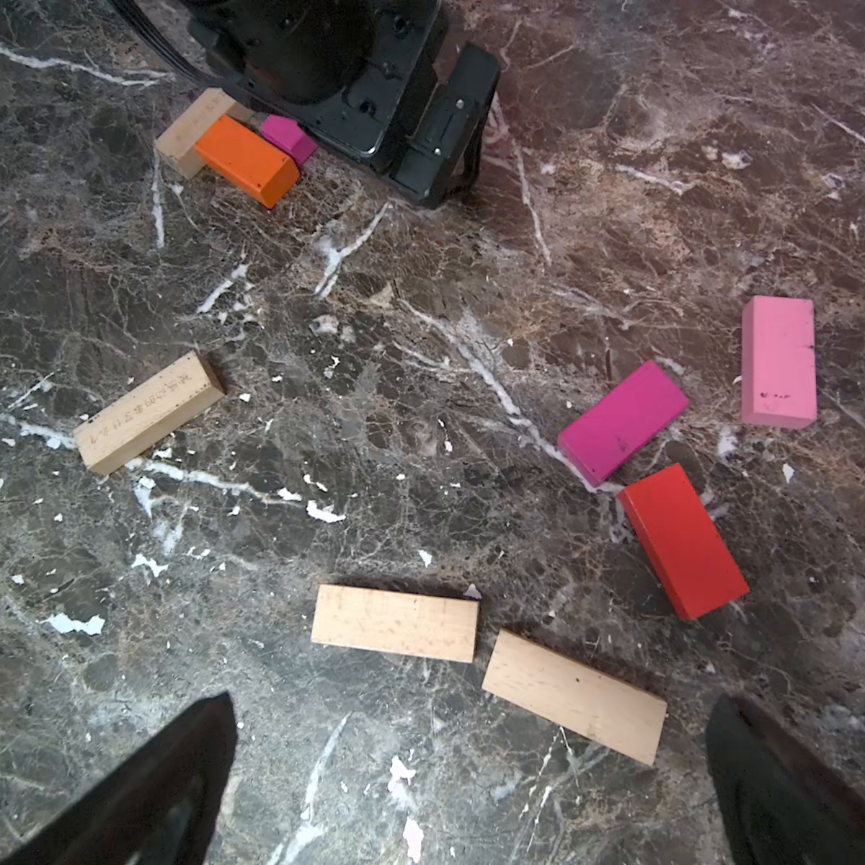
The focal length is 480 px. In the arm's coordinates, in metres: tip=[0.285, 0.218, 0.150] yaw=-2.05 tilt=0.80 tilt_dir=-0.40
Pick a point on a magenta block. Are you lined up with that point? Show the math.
Magenta block: pixel (278, 136)
Where the gripper would land, going straight down: (492, 668)
Error right in the image ≈ -0.130 m
Error up in the image ≈ 0.283 m
Image right, in the arm's axes = (cos(yaw), sin(yaw)) = (cos(-2.05), sin(-2.05)) = (-0.461, -0.887)
Image up, in the arm's axes = (-sin(yaw), cos(yaw)) = (0.887, -0.461)
Move = error right × image right + error up × image up = -0.130 × (-0.461, -0.887) + 0.283 × (0.887, -0.461) = (0.311, -0.015) m
Target = tip + move = (0.285, 0.218) + (0.311, -0.015) = (0.596, 0.203) m
Distance to move = √(0.311² + (-0.015)²) = 0.311 m
Lined up (within 0.02 m)? 0.311 ≥ 0.02, so no
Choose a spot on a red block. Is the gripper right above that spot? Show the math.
Red block: pixel (691, 560)
Where the gripper would land, going straight down: (492, 668)
Error right in the image ≈ 0.090 m
Error up in the image ≈ 0.043 m
Image right, in the arm's axes = (cos(yaw), sin(yaw)) = (cos(-2.05), sin(-2.05)) = (-0.461, -0.887)
Image up, in the arm's axes = (-sin(yaw), cos(yaw)) = (0.887, -0.461)
Move = error right × image right + error up × image up = 0.090 × (-0.461, -0.887) + 0.043 × (0.887, -0.461) = (-0.003, -0.100) m
Target = tip + move = (0.285, 0.218) + (-0.003, -0.100) = (0.282, 0.118) m
Distance to move = √((-0.003)² + (-0.100)²) = 0.100 m
Lined up (within 0.02 m)? 0.100 ≥ 0.02, so no
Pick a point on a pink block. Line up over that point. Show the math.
Pink block: pixel (643, 404)
Where the gripper would land, going straight down: (492, 668)
Error right in the image ≈ 0.076 m
Error up in the image ≈ 0.113 m
Image right, in the arm's axes = (cos(yaw), sin(yaw)) = (cos(-2.05), sin(-2.05)) = (-0.461, -0.887)
Image up, in the arm's axes = (-sin(yaw), cos(yaw)) = (0.887, -0.461)
Move = error right × image right + error up × image up = 0.076 × (-0.461, -0.887) + 0.113 × (0.887, -0.461) = (0.065, -0.120) m
Target = tip + move = (0.285, 0.218) + (0.065, -0.120) = (0.350, 0.098) m
Distance to move = √(0.065² + (-0.120)²) = 0.136 m
Lined up before moving (within 0.02 m)? 0.136 ≥ 0.02, so no
